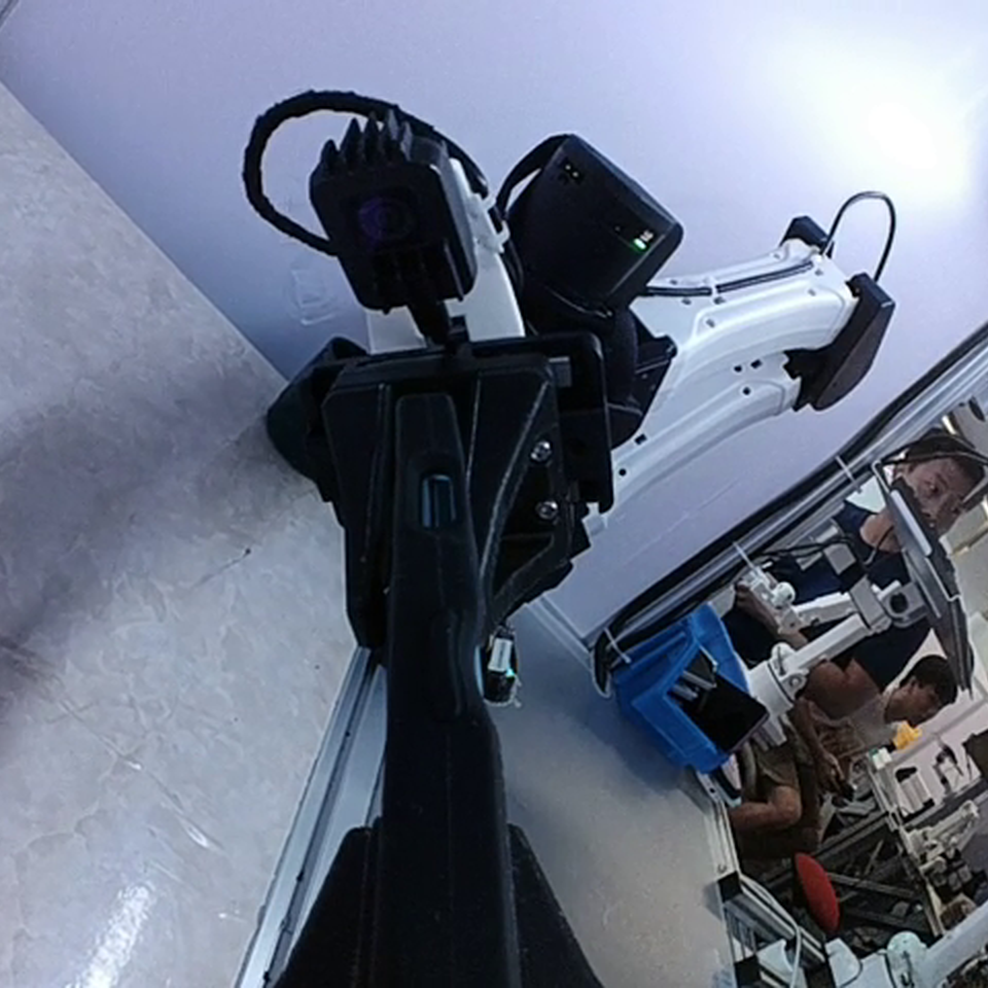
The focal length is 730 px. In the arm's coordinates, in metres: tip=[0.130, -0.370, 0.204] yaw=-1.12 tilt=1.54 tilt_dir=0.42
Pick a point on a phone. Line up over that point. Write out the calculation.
Phone: at (441, 783)
Where the gripper would land: below the image
Offset right in the image ≈ -0.025 m
Offset up in the image ≈ -0.016 m (measured in the arm's xy plane; from this camera angle, the point appears above the landing spot)
Image right, in the arm's axes = (cos(yaw), sin(yaw)) = (cos(-1.12), sin(-1.12)) = (0.436, -0.900)
Image up, in the arm's axes = (-sin(yaw), cos(yaw)) = (0.900, 0.436)
Move = offset right × image right + offset up × image up = -0.025 × (0.436, -0.900) + (-0.016) × (0.900, 0.436) = (-0.025, 0.016) m
Goal = tip + move = (0.130, -0.370) + (-0.025, 0.016) = (0.105, -0.354) m
Distance to move = √((-0.025)² + 0.016²) = 0.030 m
Lined up to begin with (within 0.02 m)? 0.030 ≥ 0.02, so no
